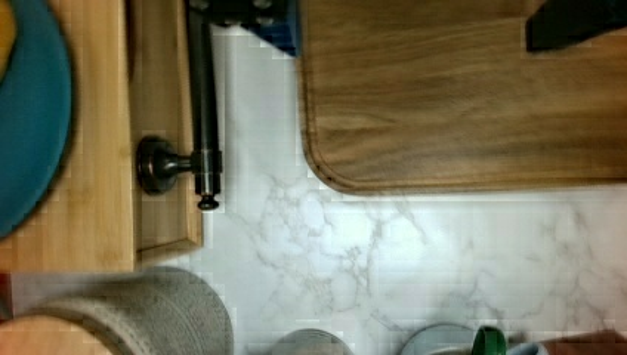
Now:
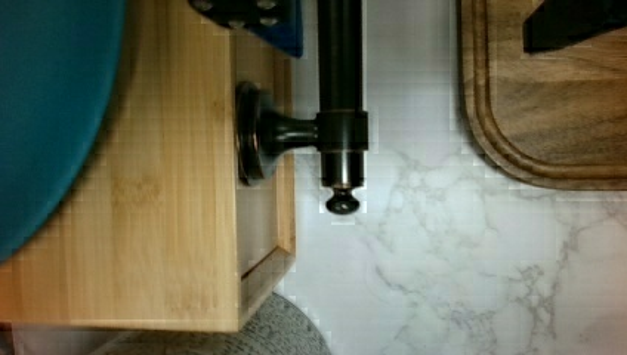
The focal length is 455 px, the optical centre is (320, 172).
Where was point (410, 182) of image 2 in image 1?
[277, 195]
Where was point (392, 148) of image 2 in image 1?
[266, 173]
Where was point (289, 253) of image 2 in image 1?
[195, 243]
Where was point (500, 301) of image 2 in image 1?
[335, 272]
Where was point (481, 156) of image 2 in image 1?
[319, 176]
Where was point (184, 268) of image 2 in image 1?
[105, 237]
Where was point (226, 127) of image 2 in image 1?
[128, 161]
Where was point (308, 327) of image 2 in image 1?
[209, 293]
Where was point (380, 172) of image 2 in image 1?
[259, 189]
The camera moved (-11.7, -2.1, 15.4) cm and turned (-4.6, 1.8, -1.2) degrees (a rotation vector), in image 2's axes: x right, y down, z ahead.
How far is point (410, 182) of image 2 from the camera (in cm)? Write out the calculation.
Same point in image 1: (277, 195)
Lens distortion: small
Corrected for the turn = (277, 195) rotated by (4.6, -1.8, 1.2) degrees = (262, 157)
Disparity in x = 262 − 410 = -148 px
Pixels from centre = 262 − 320 = -58 px
Depth = (focal length × move right − pixels from centre × move ahead) / disparity = (455 × (-11.7) − (-58) × 15.4) / (-148) = (-5323.5 − (-893.2)) / (-148) = -4430.3 / (-148) = 29.9 cm
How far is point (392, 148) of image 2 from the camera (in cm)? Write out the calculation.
Same point in image 1: (266, 173)
Lens distortion: small
Corrected for the turn = (266, 173) rotated by (4.6, -1.8, 1.2) degrees = (252, 135)
Disparity in x = 252 − 392 = -140 px
Pixels from centre = 252 − 320 = -68 px
Depth = (focal length × move right − pixels from centre × move ahead) / disparity = (455 × (-11.7) − (-68) × 15.4) / (-140) = (-5323.5 − (-1047.2)) / (-140) = -4276.3 / (-140) = 30.5 cm
